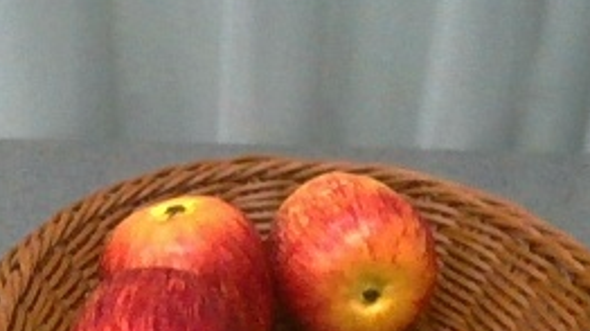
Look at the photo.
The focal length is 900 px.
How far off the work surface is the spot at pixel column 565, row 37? Its height is 7.4 cm.
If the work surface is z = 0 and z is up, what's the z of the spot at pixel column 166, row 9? Its height is 8.5 cm.
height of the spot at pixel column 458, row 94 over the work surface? Its height is 3.8 cm.
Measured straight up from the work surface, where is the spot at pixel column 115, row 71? It's 3.9 cm up.
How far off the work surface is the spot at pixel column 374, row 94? Its height is 2.9 cm.
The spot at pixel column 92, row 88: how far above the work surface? It's 3.1 cm up.
